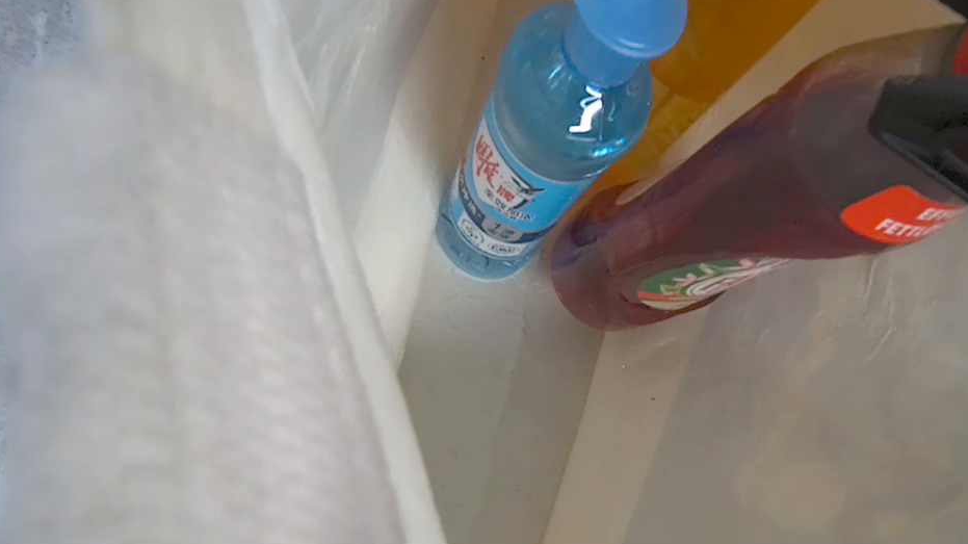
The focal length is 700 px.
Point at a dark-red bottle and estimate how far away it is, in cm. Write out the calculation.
Position in the image: (791, 189)
Endpoints: (828, 55), (888, 248)
Size in the image = √((888 − 828)² + (248 − 55)²) = 202 px
Physical size ≈ 4.7 cm
Depth = focal length × physical size ÷ size in the image = 700 × 4.7 ÷ 202 = 16.3 cm
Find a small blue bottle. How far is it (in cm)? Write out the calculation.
Position in the image: (563, 124)
Endpoints: (495, 83), (637, 141)
Size in the image = √((637 − 495)² + (141 − 83)²) = 153 px
Physical size ≈ 4.7 cm
Depth = focal length × physical size ÷ size in the image = 700 × 4.7 ÷ 153 = 21.5 cm
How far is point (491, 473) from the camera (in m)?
0.313
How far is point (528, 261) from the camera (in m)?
0.335
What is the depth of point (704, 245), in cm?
22.3
